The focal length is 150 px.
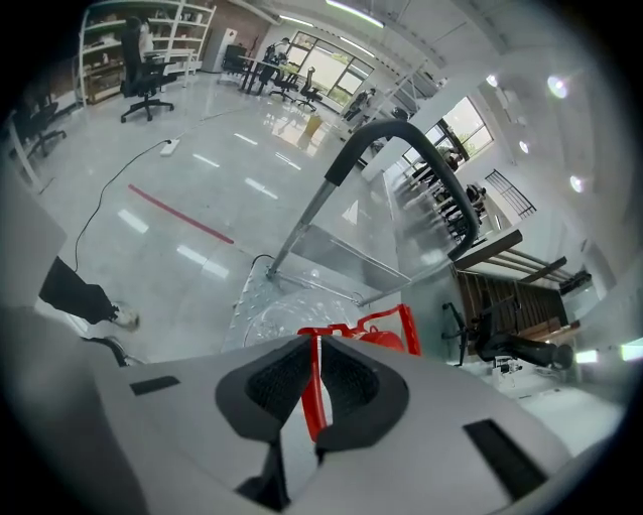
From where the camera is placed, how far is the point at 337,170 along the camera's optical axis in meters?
0.278

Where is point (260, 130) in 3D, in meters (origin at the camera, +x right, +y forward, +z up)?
(-0.726, 1.458, 1.541)

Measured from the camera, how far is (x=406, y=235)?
58.45 inches

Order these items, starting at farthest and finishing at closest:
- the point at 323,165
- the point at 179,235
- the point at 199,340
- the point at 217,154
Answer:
the point at 323,165
the point at 217,154
the point at 179,235
the point at 199,340

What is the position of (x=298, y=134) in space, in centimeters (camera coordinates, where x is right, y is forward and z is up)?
(-32.9, 191.0, 184.0)

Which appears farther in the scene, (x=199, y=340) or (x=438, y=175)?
(x=199, y=340)

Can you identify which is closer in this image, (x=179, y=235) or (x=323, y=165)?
(x=179, y=235)

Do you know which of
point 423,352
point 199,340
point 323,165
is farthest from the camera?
point 323,165

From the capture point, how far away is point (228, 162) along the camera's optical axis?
3.304 ft

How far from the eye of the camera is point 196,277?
0.615m

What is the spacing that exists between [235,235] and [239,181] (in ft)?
1.587

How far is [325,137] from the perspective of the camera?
238.1cm

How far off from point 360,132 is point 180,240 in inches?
36.22

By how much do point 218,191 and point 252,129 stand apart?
1.191 metres

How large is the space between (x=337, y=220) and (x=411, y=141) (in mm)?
1155

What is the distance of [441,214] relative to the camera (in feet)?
13.325

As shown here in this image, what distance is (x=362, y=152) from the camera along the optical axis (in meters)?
0.254

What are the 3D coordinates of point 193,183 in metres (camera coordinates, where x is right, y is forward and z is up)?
(-0.857, 0.780, 0.500)

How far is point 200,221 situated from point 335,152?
2311 mm

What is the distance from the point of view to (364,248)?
1.397 meters

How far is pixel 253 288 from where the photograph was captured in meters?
0.580

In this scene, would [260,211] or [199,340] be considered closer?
[199,340]

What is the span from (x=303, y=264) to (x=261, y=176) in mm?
853
